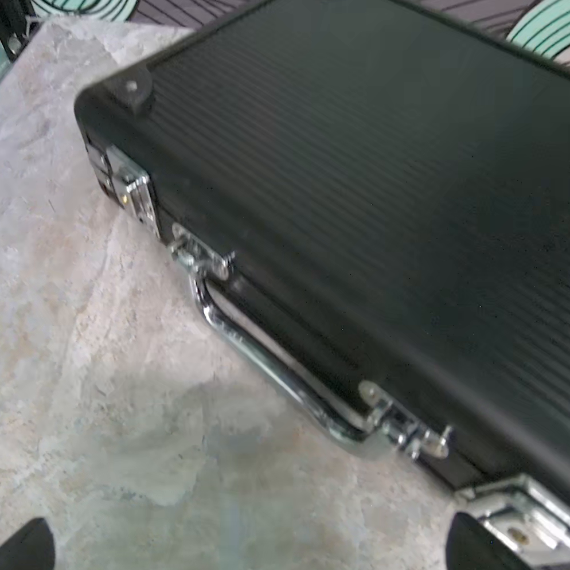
[request] In this picture, the black case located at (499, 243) is left of the gripper or right?
A) left
B) right
[reply] B
[request] Is the black case higher or lower than the gripper's aim point in the wrist camera, and by what distance?
A) down by 4.0 centimeters
B) up by 4.0 centimeters
[reply] B
[request] Still short of the black case after the jaws advance 20 centimeters straight ahead?
A) No
B) Yes
[reply] A
